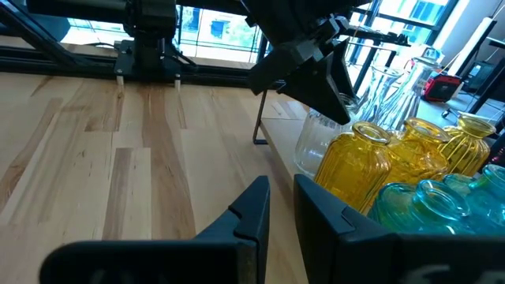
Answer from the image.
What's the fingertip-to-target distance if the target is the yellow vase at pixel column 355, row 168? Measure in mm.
Right now, the yellow vase at pixel column 355, row 168 is 146 mm from the gripper tips.
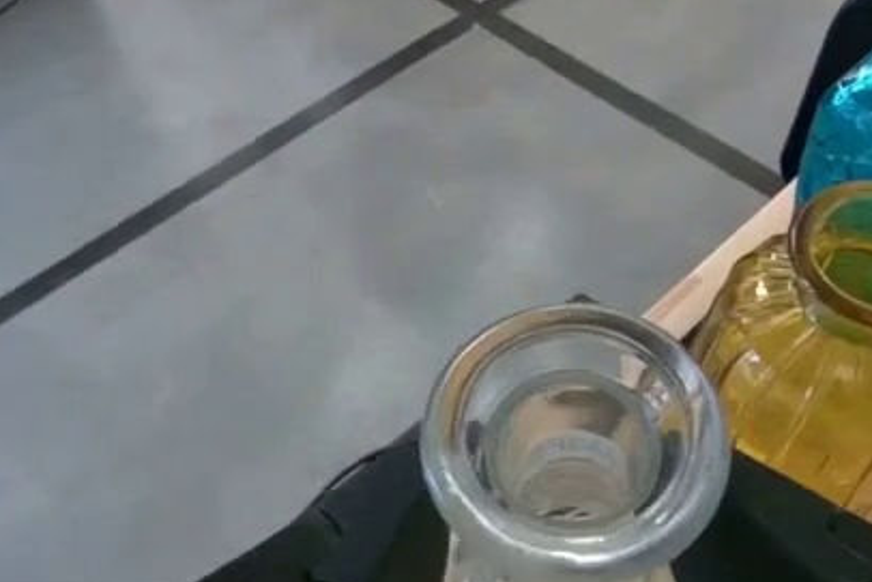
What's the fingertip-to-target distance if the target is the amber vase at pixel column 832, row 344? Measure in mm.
Right now, the amber vase at pixel column 832, row 344 is 63 mm from the gripper tips.
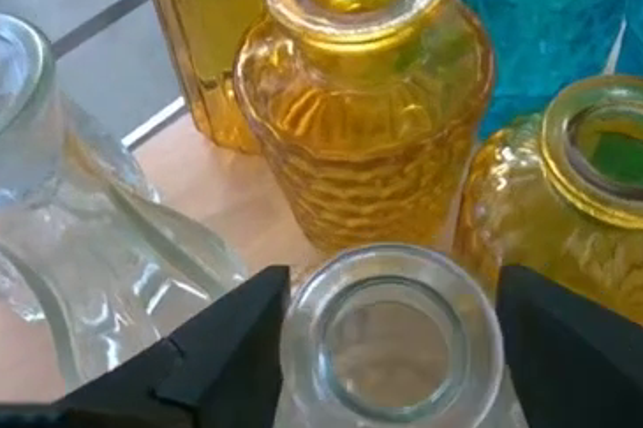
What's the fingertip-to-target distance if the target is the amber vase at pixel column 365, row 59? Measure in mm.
Right now, the amber vase at pixel column 365, row 59 is 56 mm from the gripper tips.
